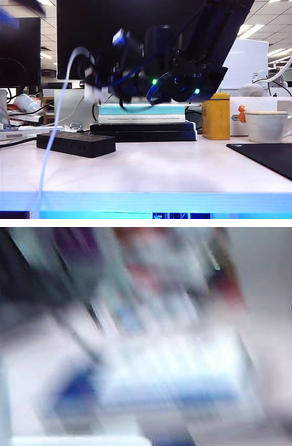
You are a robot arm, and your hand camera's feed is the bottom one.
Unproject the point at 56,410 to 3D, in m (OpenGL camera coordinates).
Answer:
(-0.086, -0.072, -0.458)

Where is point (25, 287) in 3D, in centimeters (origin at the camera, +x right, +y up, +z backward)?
(-21.7, 8.9, -84.9)

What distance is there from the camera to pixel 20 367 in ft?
2.156

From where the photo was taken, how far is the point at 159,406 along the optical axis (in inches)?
16.32

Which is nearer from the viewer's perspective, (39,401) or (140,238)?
(39,401)

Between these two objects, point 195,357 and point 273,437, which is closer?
point 273,437

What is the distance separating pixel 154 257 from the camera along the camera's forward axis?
0.710 m

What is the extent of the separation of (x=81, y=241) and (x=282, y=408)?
45.2 cm

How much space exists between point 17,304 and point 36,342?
0.593 feet

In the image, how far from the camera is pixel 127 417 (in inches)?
16.83

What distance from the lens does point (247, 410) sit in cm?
39.8

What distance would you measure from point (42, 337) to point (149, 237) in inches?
9.32

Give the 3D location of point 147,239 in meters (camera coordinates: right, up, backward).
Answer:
(0.002, 0.157, -0.781)

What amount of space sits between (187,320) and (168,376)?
17.8 cm

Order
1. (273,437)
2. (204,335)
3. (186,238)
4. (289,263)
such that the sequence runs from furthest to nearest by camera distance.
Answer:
1. (186,238)
2. (204,335)
3. (289,263)
4. (273,437)

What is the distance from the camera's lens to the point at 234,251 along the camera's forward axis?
536 millimetres

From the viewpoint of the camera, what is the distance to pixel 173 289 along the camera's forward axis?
0.694 m

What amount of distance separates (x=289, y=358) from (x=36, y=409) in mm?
268

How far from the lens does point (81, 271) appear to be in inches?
31.11

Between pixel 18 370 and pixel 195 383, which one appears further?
pixel 18 370

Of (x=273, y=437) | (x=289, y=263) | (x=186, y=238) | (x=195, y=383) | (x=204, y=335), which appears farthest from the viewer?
(x=186, y=238)

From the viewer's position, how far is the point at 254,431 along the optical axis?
1.265 feet

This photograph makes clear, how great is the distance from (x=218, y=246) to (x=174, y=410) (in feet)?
1.081
